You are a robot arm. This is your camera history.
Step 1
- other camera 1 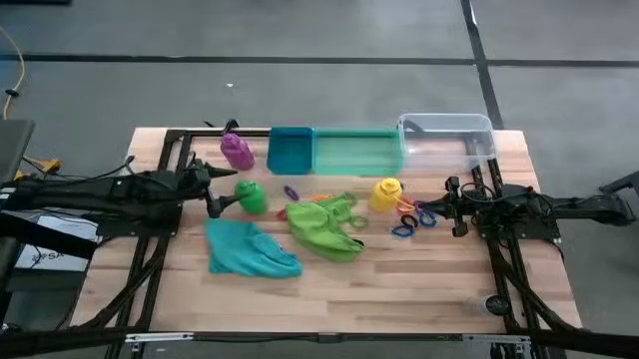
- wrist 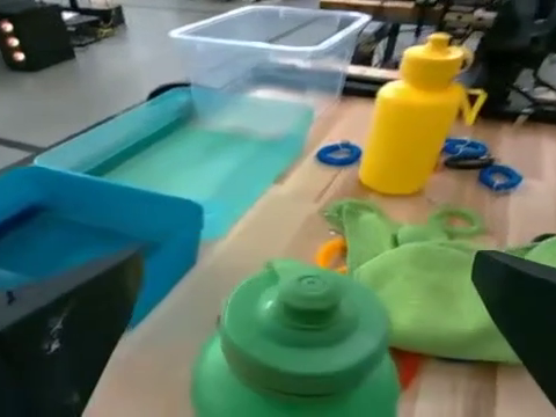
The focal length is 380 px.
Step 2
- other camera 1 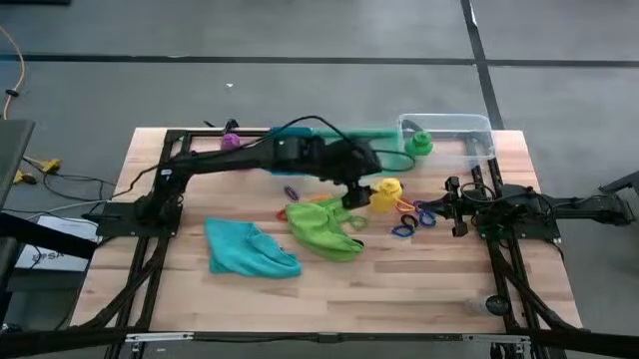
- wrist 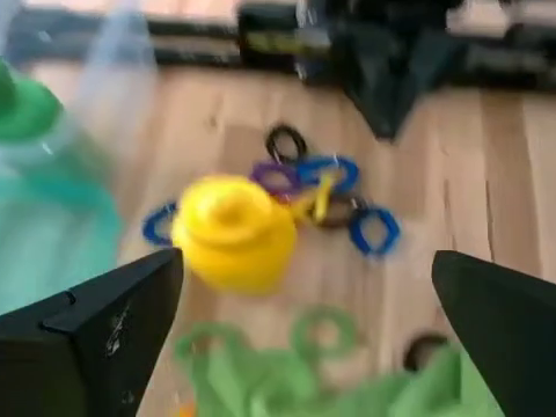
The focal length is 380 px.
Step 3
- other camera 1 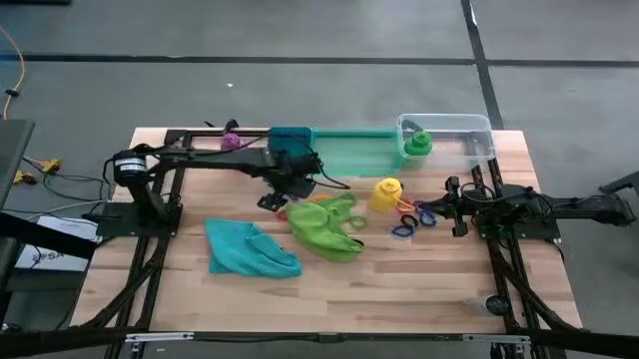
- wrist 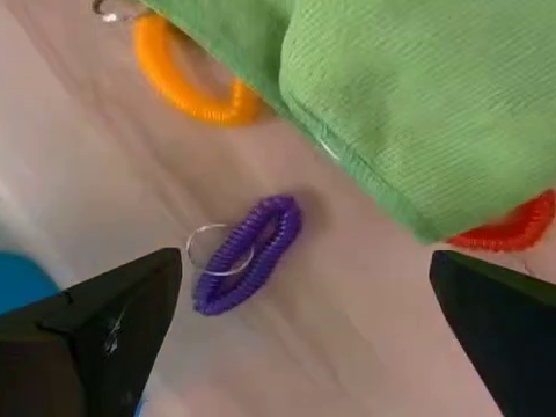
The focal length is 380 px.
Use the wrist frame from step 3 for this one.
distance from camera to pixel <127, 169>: 0.176 m
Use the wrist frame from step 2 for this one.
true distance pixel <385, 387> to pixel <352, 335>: 0.054 m
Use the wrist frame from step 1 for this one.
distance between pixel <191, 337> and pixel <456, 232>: 0.300 m
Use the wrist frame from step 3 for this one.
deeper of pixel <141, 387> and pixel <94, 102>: pixel <94, 102>
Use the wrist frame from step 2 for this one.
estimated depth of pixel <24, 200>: 0.429 m
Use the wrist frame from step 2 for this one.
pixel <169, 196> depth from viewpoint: 0.432 m
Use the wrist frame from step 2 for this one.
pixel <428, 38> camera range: 0.271 m
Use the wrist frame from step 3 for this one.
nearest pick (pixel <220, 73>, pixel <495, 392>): pixel <495, 392>
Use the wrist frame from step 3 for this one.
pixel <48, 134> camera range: 0.176 m
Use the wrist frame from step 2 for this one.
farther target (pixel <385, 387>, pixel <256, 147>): pixel <256, 147>
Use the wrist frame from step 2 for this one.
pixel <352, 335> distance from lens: 0.371 m
